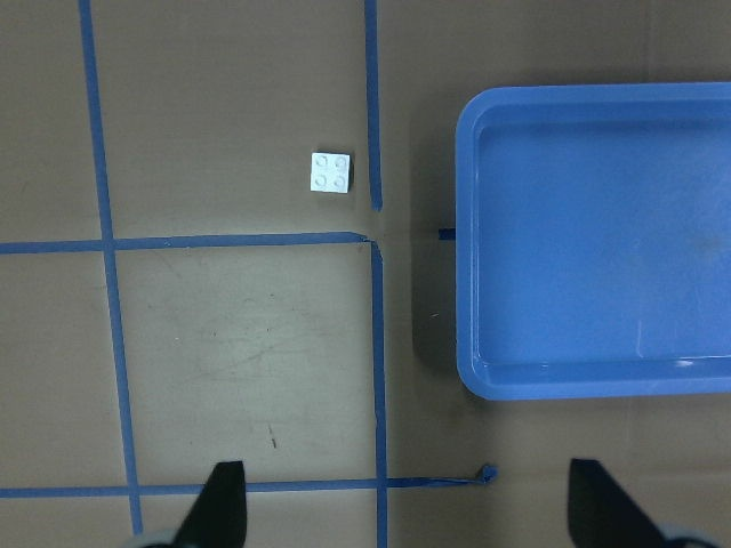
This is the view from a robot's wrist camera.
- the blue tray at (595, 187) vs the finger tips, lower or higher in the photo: Higher
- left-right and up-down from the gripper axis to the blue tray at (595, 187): Right by 19 centimeters, up by 10 centimeters
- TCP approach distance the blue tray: 32 centimeters
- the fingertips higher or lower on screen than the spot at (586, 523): Higher
